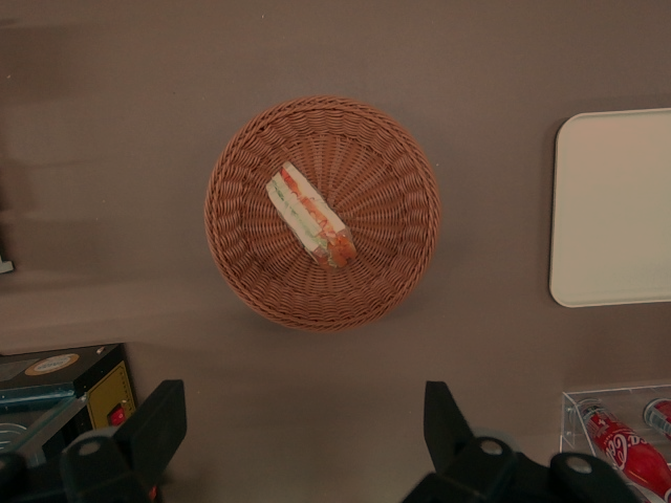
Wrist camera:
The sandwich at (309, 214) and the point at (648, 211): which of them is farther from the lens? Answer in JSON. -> {"answer": "point at (648, 211)"}
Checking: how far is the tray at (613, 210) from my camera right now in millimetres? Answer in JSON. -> {"answer_mm": 557}
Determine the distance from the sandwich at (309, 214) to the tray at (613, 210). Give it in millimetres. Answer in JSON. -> {"answer_mm": 423}
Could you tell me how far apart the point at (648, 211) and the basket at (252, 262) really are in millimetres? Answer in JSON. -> {"answer_mm": 549}
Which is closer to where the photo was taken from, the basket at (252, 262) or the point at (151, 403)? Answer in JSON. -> {"answer": "point at (151, 403)"}
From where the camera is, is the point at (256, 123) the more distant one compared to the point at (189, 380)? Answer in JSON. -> {"answer": false}
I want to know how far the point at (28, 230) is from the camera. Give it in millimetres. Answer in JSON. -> {"answer_mm": 562}
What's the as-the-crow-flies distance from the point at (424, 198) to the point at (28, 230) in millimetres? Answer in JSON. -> {"answer_mm": 542}
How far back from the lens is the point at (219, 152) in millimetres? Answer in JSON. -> {"answer_mm": 542}
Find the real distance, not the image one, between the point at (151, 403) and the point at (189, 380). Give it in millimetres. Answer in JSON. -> {"answer_mm": 527}
